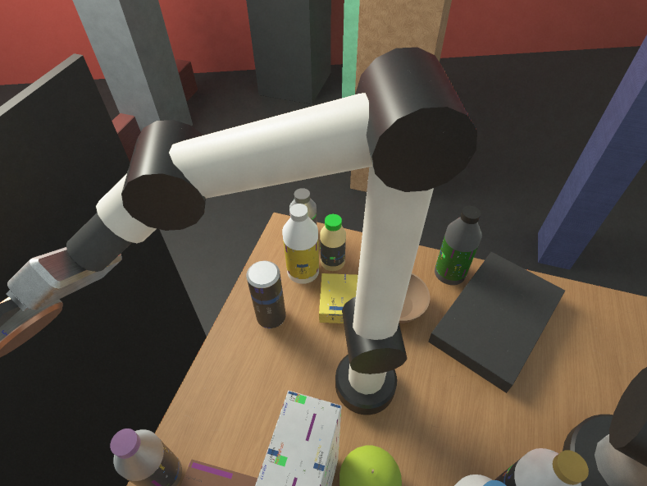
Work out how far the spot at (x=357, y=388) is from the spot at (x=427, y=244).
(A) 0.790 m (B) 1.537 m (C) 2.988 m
(B)
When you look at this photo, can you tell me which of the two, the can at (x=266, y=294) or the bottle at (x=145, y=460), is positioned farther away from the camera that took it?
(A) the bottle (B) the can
(B)
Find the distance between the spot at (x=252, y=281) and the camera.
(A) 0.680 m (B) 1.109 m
(A)
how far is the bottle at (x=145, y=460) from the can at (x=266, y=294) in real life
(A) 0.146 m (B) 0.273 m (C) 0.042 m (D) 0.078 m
(B)
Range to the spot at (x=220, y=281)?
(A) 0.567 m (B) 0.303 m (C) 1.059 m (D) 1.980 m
(D)
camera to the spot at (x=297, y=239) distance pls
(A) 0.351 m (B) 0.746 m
(B)
